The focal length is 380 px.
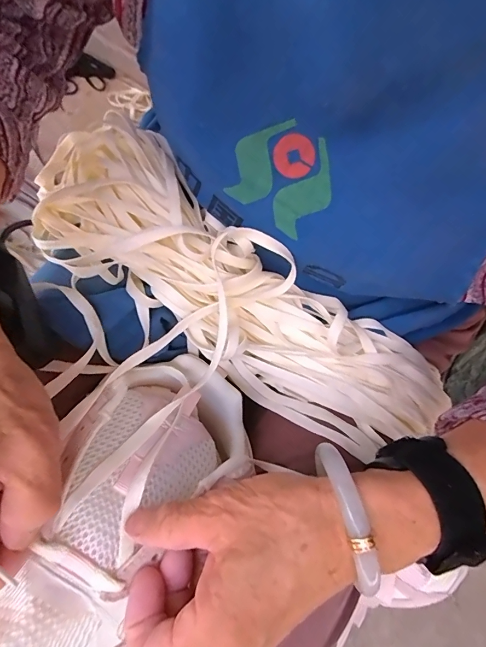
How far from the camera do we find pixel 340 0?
0.505 feet

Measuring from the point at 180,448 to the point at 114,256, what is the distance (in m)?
0.14

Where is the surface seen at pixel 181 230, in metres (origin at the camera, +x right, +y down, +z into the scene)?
(-0.041, -0.063, 0.260)

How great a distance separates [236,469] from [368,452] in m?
0.09

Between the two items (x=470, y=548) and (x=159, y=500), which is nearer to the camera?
(x=470, y=548)

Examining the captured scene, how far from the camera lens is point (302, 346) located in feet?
0.96

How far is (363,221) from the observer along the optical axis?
230 mm

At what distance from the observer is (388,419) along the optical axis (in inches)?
10.80

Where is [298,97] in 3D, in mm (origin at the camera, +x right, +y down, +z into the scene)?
(30, -120, 204)

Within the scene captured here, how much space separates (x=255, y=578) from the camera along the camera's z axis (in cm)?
15.7

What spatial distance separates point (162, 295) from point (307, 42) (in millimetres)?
169

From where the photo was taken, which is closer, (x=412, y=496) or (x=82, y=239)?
(x=412, y=496)

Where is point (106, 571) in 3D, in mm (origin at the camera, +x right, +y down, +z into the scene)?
(-67, 122, 188)

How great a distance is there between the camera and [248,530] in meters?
0.17

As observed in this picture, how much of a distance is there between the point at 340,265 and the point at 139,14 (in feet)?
0.65

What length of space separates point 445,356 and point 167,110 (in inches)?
11.87

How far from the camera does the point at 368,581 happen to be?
160mm

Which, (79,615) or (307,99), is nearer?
(79,615)

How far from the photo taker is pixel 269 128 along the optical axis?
22.4 centimetres

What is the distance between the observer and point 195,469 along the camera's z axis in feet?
0.79

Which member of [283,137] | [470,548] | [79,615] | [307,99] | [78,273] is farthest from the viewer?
[78,273]

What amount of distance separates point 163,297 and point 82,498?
0.441 feet

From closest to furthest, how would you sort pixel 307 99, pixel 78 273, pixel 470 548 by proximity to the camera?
1. pixel 470 548
2. pixel 307 99
3. pixel 78 273
